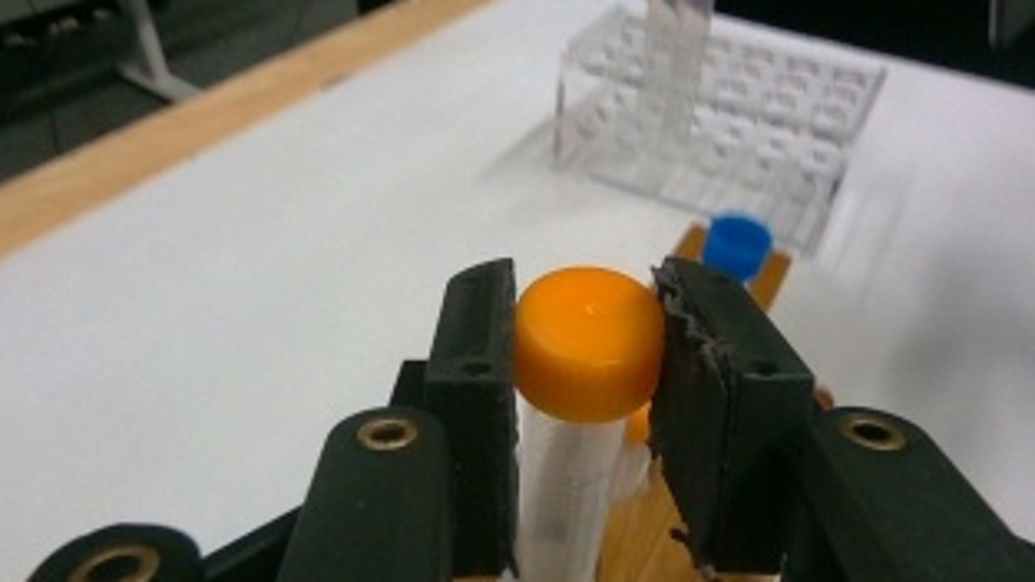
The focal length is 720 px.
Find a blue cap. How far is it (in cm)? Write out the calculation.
Position in the image: (739, 239)
Endpoints: (708, 231), (761, 257)
Span in pixels = sqrt((761 - 708)^2 + (257 - 231)^2) = 59 px
Real span: about 1.5 cm
Depth = focal length * real span / span in pixels = 720 * 1.5 / 59 = 18.3 cm
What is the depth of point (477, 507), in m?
0.078
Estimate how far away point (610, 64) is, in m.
0.377
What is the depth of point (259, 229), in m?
0.375
